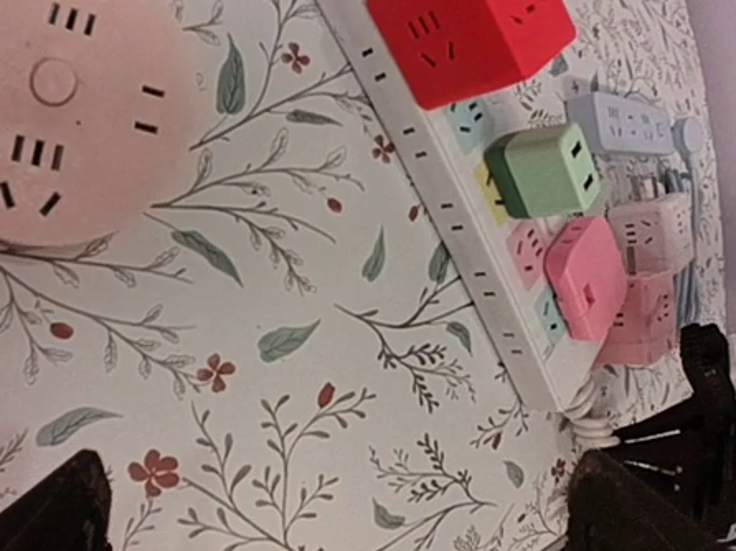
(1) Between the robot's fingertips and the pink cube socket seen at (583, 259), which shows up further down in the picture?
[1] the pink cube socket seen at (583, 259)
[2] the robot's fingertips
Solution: 2
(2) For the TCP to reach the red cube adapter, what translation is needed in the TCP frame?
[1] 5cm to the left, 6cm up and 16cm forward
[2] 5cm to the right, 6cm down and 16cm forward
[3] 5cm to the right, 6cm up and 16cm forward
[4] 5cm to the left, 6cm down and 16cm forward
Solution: 3
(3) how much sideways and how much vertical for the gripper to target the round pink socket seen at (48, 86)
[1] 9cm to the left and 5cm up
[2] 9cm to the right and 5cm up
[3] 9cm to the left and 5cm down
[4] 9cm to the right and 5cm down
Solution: 1
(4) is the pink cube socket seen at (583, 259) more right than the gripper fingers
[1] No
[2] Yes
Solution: 2
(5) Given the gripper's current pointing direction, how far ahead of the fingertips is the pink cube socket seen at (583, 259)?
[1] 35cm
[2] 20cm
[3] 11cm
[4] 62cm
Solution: 2
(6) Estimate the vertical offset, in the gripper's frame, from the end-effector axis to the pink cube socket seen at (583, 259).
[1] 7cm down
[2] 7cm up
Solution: 1
